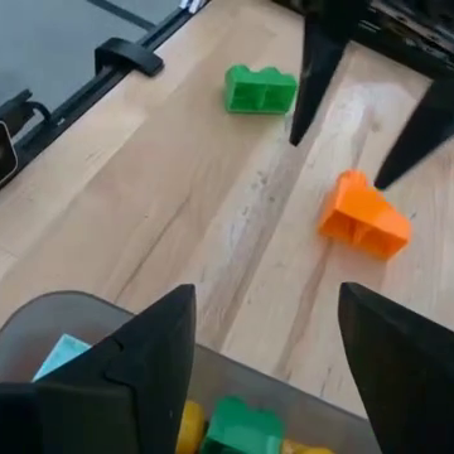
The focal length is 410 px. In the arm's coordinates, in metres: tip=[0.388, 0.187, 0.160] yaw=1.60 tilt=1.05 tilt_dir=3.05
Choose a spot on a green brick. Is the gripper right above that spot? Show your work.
Green brick: at (259, 90)
Going straight down, the gripper lands at: (200, 411)
Offset right in the picture ≈ 0.041 m
Offset up in the picture ≈ 0.284 m
Picture right, in the arm's axes = (cos(yaw), sin(yaw)) = (cos(1.60), sin(1.60)) = (-0.029, 1.000)
Picture up, in the arm's axes = (-sin(yaw), cos(yaw)) = (-1.000, -0.029)
Move = offset right × picture right + offset up × picture up = 0.041 × (-0.029, 1.000) + 0.284 × (-1.000, -0.029) = (-0.285, 0.033) m
New position = tip + move = (0.388, 0.187) + (-0.285, 0.033) = (0.103, 0.220) m
Length of the move = √((-0.285)² + 0.033²) = 0.287 m
Lined up (within 0.02 m)? 0.287 ≥ 0.02, so no
